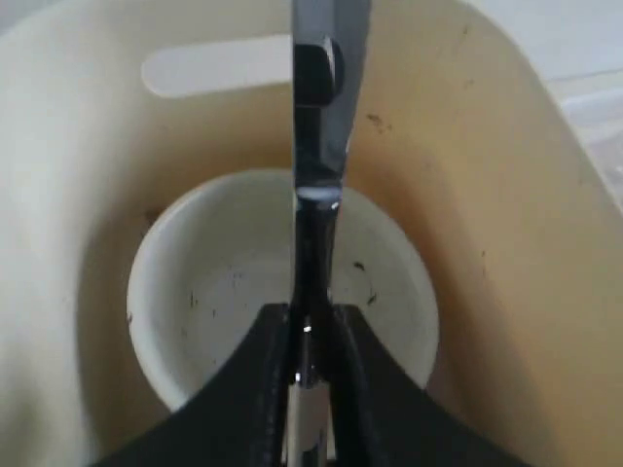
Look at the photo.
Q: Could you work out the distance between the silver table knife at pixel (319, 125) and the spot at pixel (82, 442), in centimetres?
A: 14.7
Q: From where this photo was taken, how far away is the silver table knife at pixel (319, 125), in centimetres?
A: 8.9
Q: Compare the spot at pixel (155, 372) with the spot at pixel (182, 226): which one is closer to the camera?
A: spot at pixel (155, 372)
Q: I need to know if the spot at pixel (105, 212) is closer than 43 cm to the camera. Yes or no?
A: Yes.
